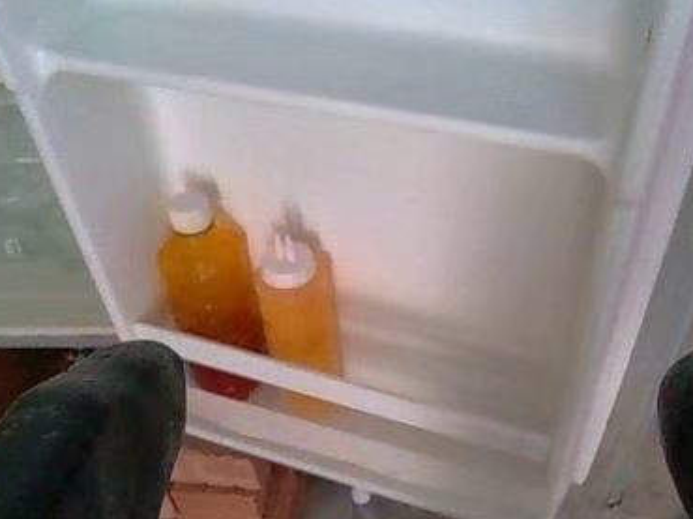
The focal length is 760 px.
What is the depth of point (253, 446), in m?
0.640
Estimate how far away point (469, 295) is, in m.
0.535
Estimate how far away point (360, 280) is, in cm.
56.4
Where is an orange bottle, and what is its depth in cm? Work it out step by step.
Position in the image: (294, 281)
Edge pixels: (261, 310), (334, 301)
Span in the image = √((334 - 261)² + (310 - 301)²) = 74 px
Physical span ≈ 5.3 cm
Depth = focal length × physical span / span in the image = 760 × 5.3 / 74 = 54.4 cm
